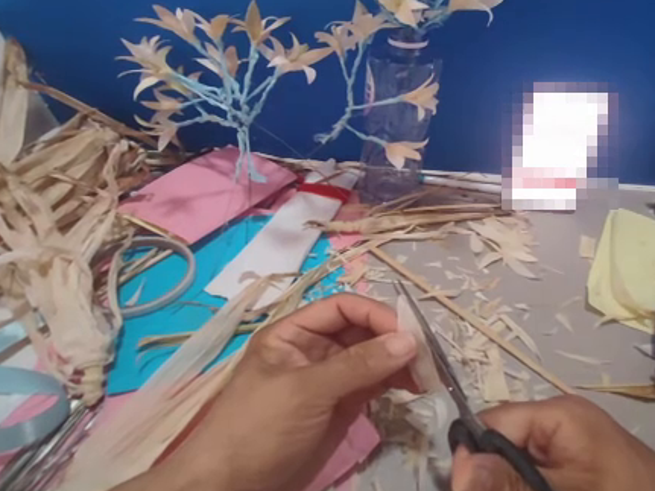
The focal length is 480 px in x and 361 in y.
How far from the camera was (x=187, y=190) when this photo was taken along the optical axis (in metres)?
0.460

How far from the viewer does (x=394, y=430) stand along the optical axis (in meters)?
0.331

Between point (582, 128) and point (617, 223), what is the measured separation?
13.5 cm

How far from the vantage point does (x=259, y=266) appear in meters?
0.413

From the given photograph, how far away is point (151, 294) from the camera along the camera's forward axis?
0.409m

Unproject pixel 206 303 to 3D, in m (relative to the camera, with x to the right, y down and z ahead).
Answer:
(-0.090, 0.055, 0.401)

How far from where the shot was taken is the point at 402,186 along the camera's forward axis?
50.6cm

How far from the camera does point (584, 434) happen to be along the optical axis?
8.78 inches

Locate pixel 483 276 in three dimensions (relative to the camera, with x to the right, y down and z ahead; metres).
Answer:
(0.135, 0.035, 0.416)

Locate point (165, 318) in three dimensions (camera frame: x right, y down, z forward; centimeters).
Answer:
(-11.7, 6.8, 39.4)

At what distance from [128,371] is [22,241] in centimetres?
13.9

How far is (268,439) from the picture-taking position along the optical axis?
0.219 m

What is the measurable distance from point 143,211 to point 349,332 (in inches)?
10.47

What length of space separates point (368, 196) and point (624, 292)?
260mm

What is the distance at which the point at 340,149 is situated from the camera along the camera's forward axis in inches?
20.54

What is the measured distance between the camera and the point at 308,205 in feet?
1.529
